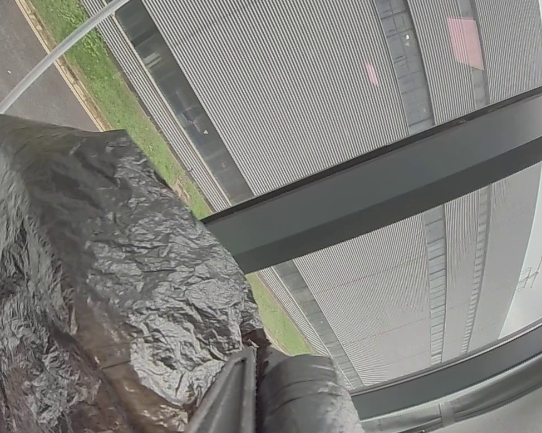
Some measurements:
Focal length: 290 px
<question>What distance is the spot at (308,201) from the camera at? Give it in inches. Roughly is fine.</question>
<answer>Approximately 24 in</answer>
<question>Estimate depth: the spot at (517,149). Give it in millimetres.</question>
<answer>Approximately 454 mm</answer>
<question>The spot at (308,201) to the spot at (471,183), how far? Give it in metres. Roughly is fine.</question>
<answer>Approximately 0.33 m</answer>
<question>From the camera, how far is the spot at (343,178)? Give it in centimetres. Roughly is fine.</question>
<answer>Approximately 62 cm</answer>
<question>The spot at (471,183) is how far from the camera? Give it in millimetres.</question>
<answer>Approximately 497 mm</answer>
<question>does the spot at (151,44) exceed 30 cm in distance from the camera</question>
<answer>Yep</answer>
